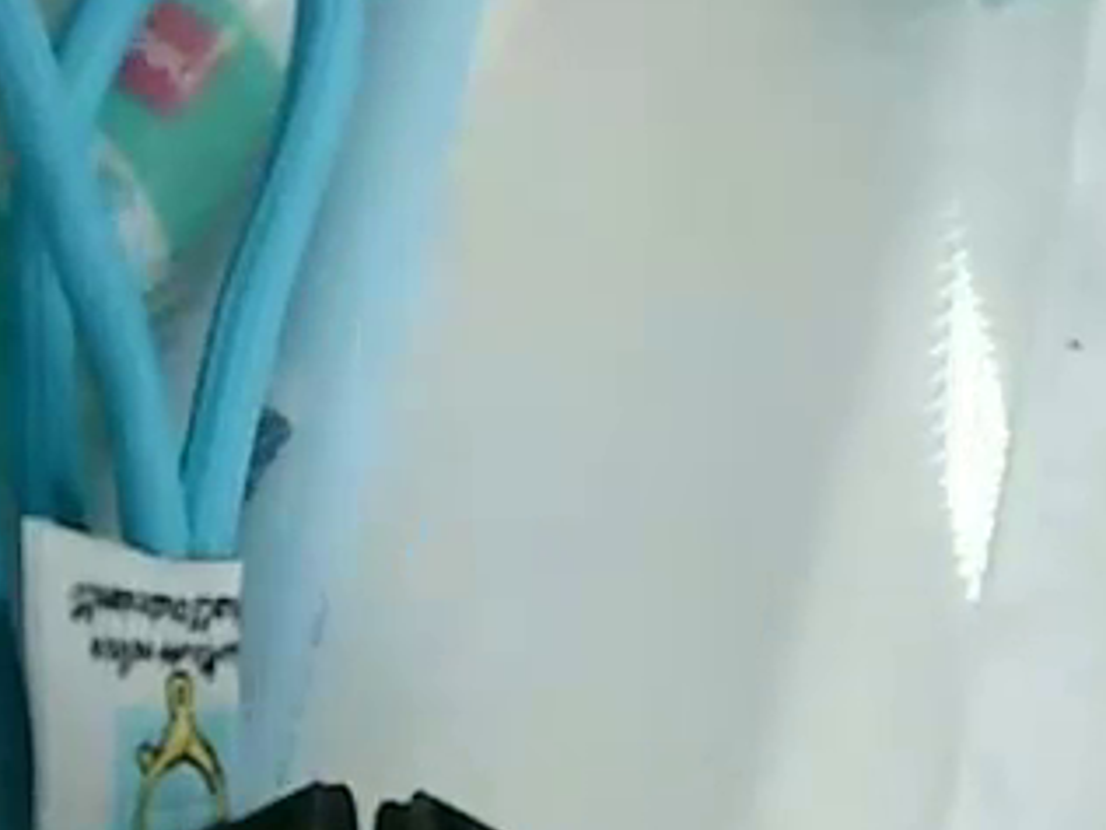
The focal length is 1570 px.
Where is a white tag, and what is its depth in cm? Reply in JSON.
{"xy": [127, 632], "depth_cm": 12.5}
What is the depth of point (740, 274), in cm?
17.6
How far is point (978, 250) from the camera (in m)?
0.18
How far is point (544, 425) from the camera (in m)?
0.17
